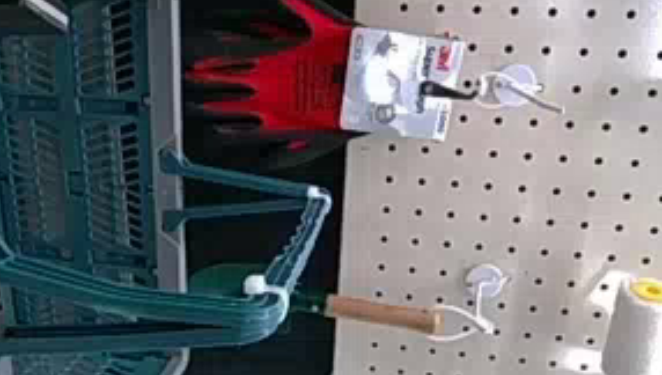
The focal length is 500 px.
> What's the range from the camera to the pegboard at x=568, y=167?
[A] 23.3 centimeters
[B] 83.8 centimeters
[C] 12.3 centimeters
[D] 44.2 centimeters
D
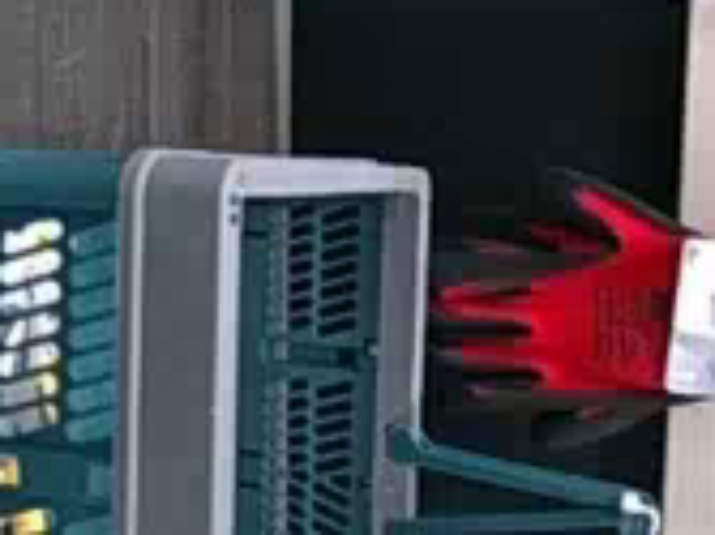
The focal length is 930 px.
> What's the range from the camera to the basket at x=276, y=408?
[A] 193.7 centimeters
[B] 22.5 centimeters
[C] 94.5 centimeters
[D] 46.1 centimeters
D
